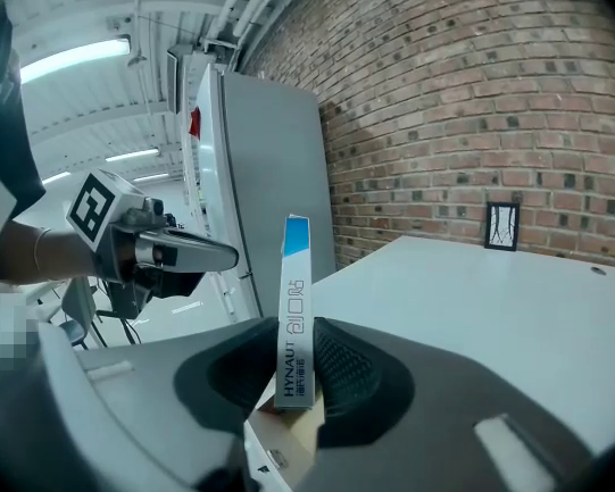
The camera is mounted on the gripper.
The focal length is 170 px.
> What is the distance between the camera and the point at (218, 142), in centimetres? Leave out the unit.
50.6
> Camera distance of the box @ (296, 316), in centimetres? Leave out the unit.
10.6
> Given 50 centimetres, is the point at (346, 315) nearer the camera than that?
Yes.
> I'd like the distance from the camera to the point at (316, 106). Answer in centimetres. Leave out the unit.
74.6
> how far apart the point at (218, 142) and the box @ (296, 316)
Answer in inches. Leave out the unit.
25.7
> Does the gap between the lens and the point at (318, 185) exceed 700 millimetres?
Yes.
